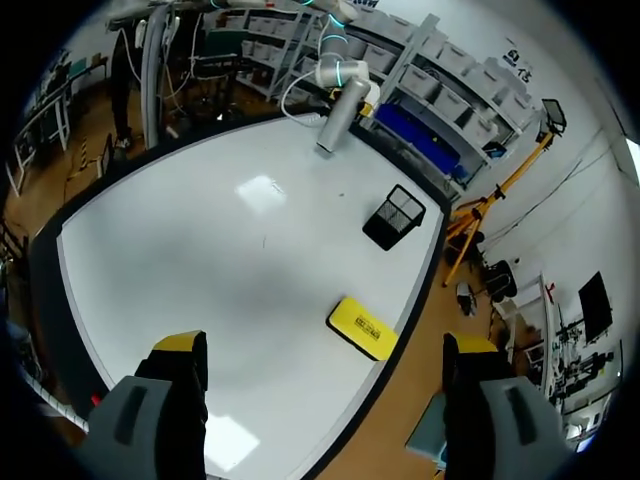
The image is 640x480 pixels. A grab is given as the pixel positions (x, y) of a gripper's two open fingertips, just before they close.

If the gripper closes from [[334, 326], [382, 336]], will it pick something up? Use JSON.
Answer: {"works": false, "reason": "too_narrow"}

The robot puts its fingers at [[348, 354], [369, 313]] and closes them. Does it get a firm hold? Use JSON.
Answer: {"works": true}

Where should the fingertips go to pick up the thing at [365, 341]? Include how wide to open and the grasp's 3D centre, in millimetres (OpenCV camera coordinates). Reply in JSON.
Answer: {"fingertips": [[343, 352], [373, 313]], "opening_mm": 85, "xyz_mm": [53, 132, 297]}

